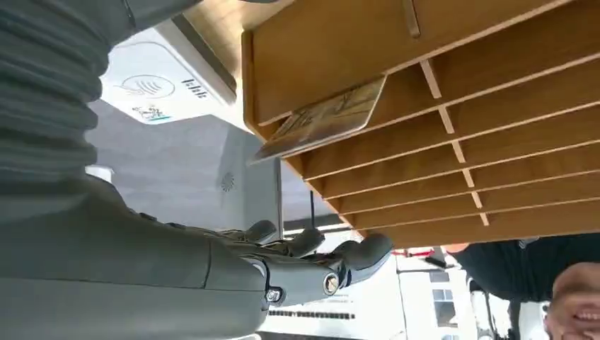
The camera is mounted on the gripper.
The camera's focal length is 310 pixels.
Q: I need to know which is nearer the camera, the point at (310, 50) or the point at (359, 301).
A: Pretty sure it's the point at (310, 50).
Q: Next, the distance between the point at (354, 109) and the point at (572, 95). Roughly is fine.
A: They're about 10cm apart.
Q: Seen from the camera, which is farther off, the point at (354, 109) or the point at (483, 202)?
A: I'd go with the point at (483, 202).
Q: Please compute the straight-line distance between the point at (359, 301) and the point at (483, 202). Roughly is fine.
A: Looks like 554cm.
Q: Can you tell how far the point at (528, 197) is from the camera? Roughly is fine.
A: Maybe 19cm.
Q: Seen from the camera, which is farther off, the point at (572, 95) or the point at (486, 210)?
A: The more distant is the point at (486, 210).
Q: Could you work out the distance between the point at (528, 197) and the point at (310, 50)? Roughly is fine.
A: It's about 16cm.
